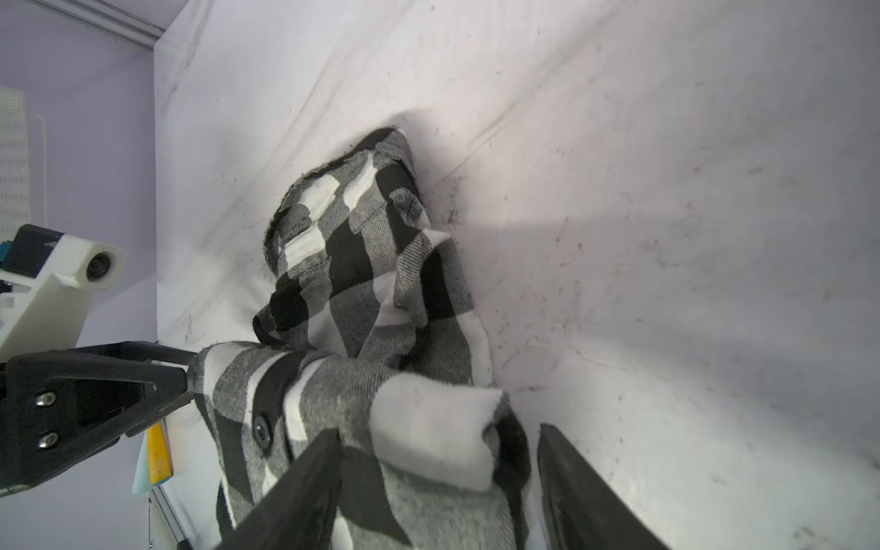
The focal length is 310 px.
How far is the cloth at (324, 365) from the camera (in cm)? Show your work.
Actual span: about 16.6 cm
Edge pixels: (194, 394), (484, 331)
Span in pixels = sqrt((484 - 194)^2 + (394 - 331)^2) = 297 px
Depth = focal length * actual span / span in pixels = 310 * 16.6 / 297 = 17.3 cm
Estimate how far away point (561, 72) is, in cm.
13.1
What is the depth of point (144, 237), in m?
0.535
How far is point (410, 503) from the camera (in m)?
0.096
